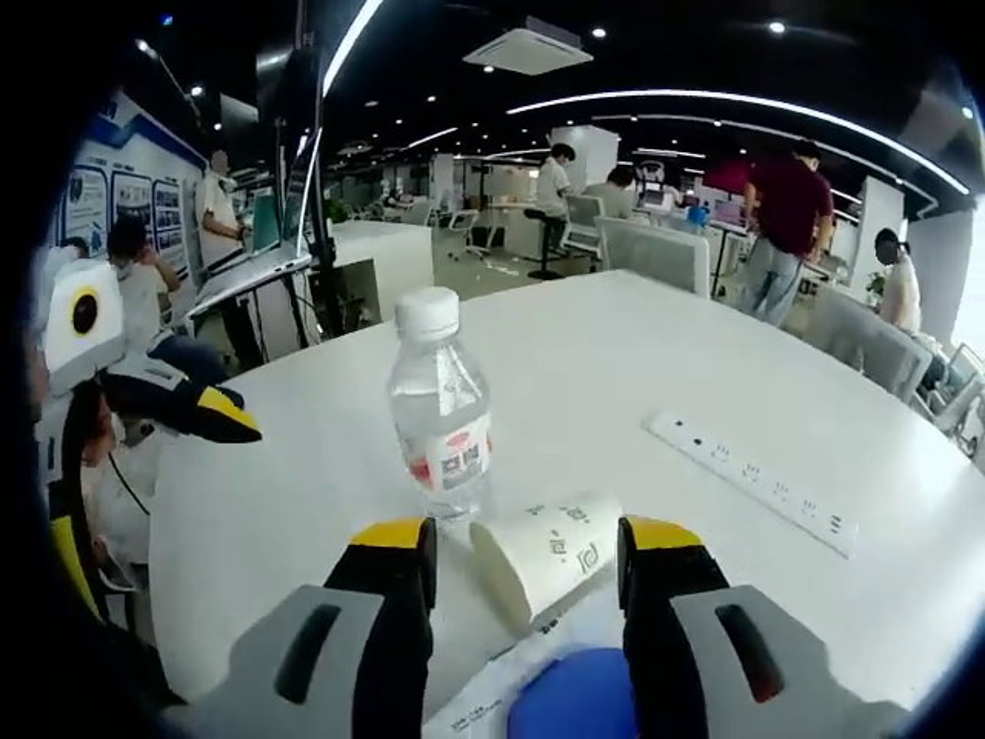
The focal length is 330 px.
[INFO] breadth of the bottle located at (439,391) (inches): 2
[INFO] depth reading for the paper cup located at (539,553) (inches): 6
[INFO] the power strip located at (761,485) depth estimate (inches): 10
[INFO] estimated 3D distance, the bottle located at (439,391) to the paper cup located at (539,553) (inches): 4
